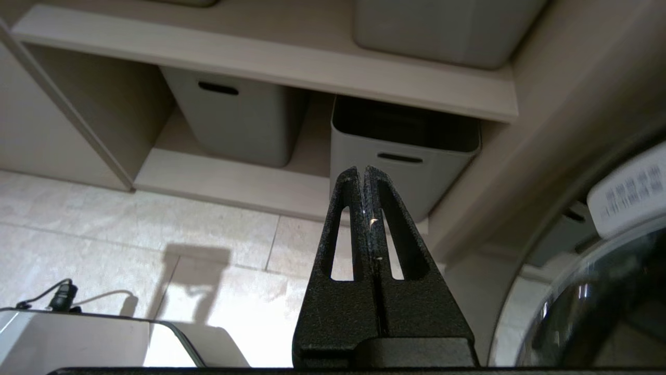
Question: Now find how far pixel 501,339 is from the grey tub near 402,151.
Answer: Approximately 306 mm.

Question: Looking at this photo, what's the depth of the grey tub near 402,151?
Answer: About 567 mm from the camera.

Question: Identify the one closer to the camera: pixel 65,256 or pixel 345,153.
Answer: Closer: pixel 345,153

